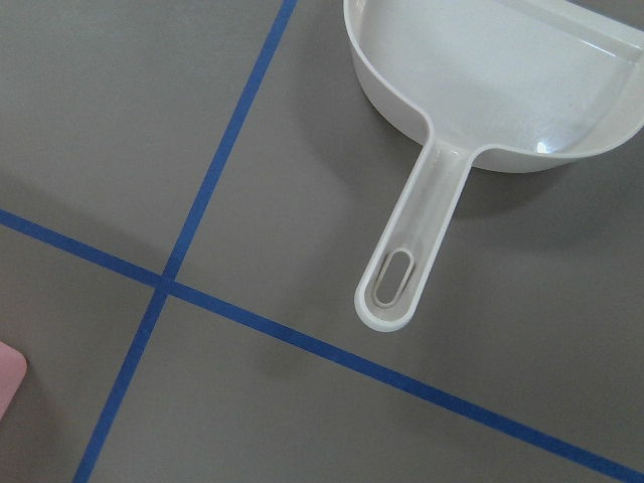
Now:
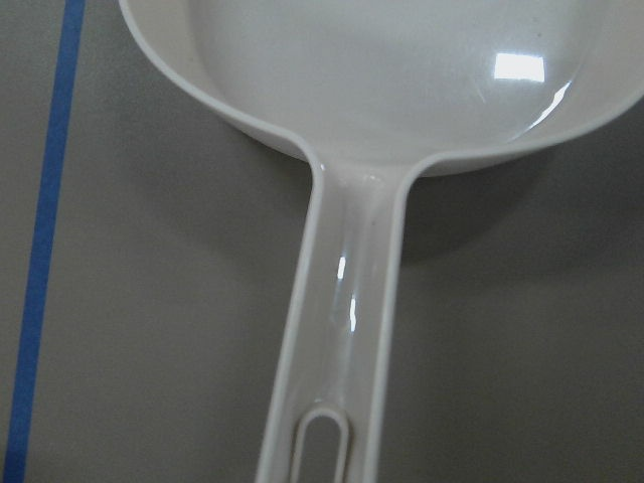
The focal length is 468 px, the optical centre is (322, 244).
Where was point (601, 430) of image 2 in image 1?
[538, 349]
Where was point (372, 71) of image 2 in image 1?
[462, 96]
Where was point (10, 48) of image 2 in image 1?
[242, 14]
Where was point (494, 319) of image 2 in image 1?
[493, 265]
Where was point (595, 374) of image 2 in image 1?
[544, 315]
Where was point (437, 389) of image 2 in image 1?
[446, 296]
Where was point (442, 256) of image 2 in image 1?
[472, 218]
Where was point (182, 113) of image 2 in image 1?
[338, 86]
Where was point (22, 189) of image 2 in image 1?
[226, 102]
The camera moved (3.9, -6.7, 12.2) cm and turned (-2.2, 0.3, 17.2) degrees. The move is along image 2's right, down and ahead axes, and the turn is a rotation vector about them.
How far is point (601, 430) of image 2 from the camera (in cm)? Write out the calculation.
Same point in image 1: (538, 349)
Lens distortion: small
Without the rotation = (538, 349) rotated by (2.2, -0.3, -17.2) degrees = (553, 263)
Parallax in y = 263 - 430 = -167 px
Pixels from centre = 263 - 244 = 19 px
Depth = (focal length * move down - pixels from centre * move ahead) / parallax = (468 * (-6.7) - 19 * 12.2) / (-167) = (-3135.6 - 231.8) / (-167) = -3367.4 / (-167) = 20.2 cm
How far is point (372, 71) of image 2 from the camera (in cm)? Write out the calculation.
Same point in image 1: (462, 96)
Lens distortion: small
Without the rotation = (462, 96) rotated by (2.2, -0.3, -17.2) degrees = (408, 41)
Parallax in x = 408 - 372 = 36 px
Pixels from centre = 408 - 322 = 86 px
Depth = (focal length * move right - pixels from centre * move ahead) / parallax = (468 * 3.9 - 86 * 12.2) / 36 = (1825.2 - 1049.2) / 36 = 776 / 36 = 21.6 cm
